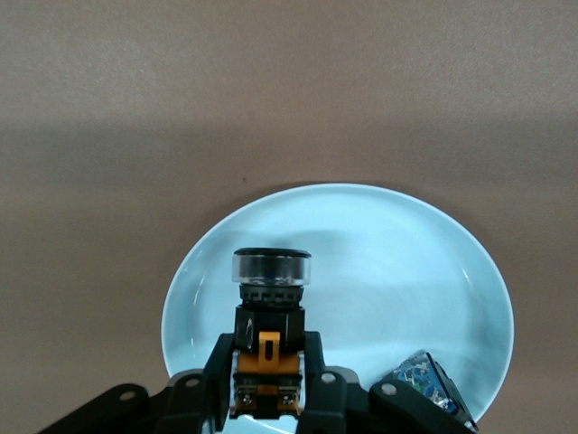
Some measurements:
Q: Which of point (208,364) and point (344,78) is the camera farther from?
A: Point (344,78).
Q: Along the viewing direction, how far away is point (284,327)? Use inches.
A: 5.5 inches.
Q: Find the distance between point (393,361) and the camera. Use inches.
A: 8.2 inches.
Q: Point (196,155): less than 5 inches from camera? Answer yes or no.
A: No.
Q: Any idea how far point (196,155) is from point (344,78)? Use inches.
A: 3.3 inches.
Q: For this image, is point (500,119) less than 4.7 inches away from the camera? Answer yes or no.
A: No.
Q: Tell me if point (338,80) is beyond 2.7 inches from the camera. Answer yes or no.
A: Yes.
